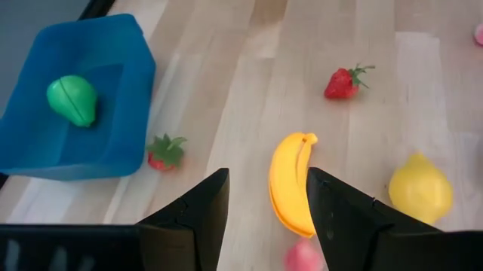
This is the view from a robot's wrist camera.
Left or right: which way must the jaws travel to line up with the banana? Right.
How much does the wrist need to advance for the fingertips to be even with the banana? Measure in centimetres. 9cm.
